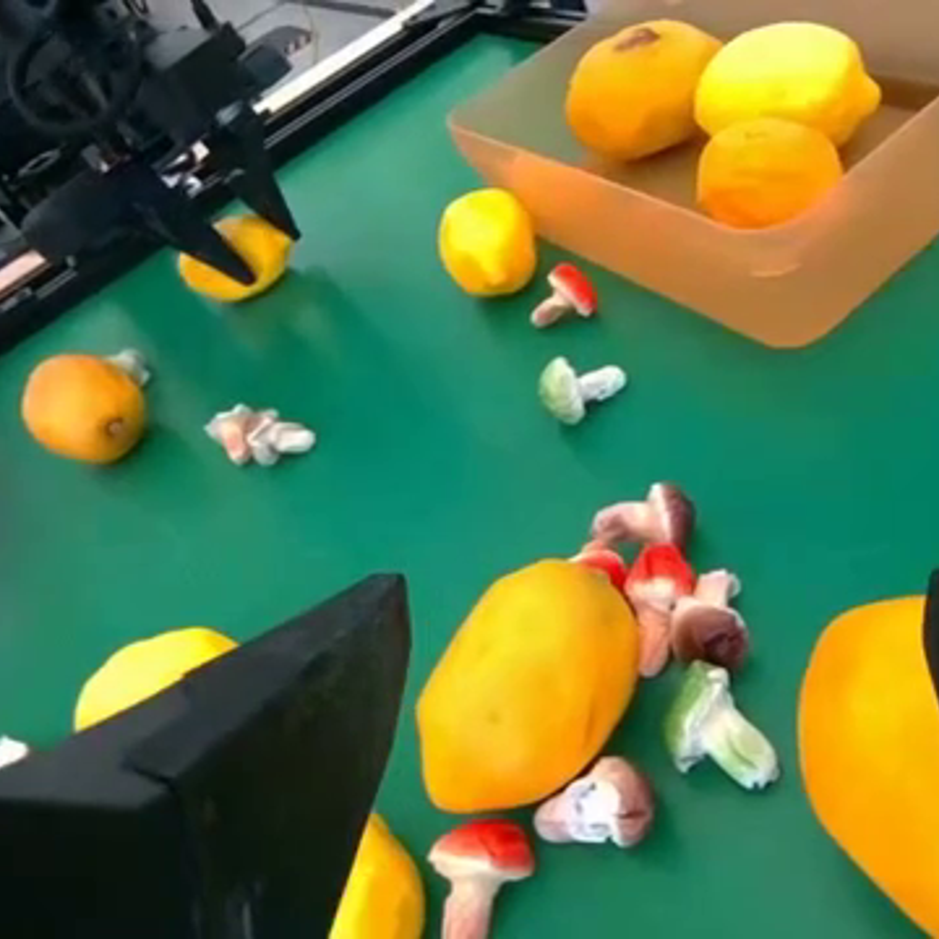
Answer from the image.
The forward offset of the yellow-orange oval fruit at (525, 695) from the gripper's fingertips along the tool axis is 10.1 centimeters.
Relative to the gripper, the orange fruit at (84, 400) is on the left.
Along where the gripper points, the separation between its tips and the orange fruit at (84, 400) is 33.8 centimeters.
For the fingers to line up with the yellow-orange oval fruit at (525, 695), the hand should shift 3.0 centimeters left.
